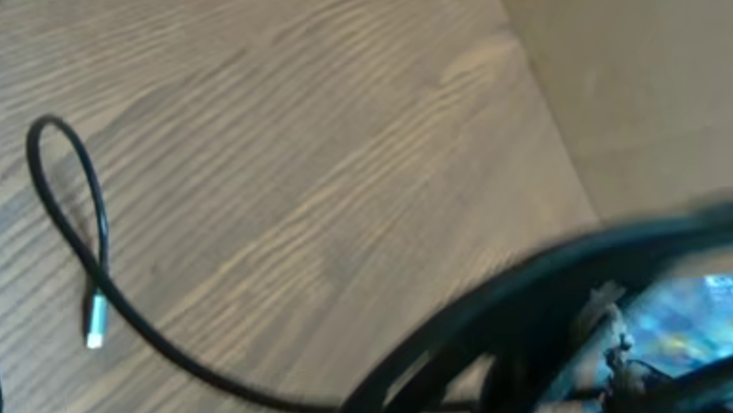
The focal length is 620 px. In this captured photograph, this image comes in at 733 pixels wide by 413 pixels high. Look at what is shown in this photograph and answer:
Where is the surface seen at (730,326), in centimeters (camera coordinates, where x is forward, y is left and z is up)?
(94.6, -51.8, -17.0)

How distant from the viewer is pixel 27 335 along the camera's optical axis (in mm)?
300

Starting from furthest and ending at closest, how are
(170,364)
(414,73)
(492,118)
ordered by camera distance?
(492,118) → (414,73) → (170,364)

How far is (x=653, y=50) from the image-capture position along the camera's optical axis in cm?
80.2

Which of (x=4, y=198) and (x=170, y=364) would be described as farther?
(x=170, y=364)

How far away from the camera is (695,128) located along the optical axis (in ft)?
2.717

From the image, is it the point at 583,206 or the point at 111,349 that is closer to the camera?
the point at 111,349

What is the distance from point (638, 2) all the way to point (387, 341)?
0.552 metres

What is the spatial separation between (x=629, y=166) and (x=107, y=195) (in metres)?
0.752

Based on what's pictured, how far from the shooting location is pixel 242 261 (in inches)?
16.37

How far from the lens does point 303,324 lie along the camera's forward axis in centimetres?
44.7

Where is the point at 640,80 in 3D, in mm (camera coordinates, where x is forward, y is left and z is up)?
(828, -354, 164)

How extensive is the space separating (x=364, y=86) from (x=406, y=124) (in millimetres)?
65

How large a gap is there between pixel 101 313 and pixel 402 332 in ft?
0.897

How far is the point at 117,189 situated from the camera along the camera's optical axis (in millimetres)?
352

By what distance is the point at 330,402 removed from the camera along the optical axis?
17.83 inches

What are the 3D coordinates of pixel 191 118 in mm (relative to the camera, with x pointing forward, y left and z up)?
(405, 118, 59)

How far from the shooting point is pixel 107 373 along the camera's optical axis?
0.328 metres

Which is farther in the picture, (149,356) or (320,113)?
(320,113)

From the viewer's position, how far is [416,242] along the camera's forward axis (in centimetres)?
57.7

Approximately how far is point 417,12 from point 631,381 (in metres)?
0.623

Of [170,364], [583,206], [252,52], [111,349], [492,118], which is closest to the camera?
[111,349]

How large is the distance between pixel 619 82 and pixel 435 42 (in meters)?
0.302
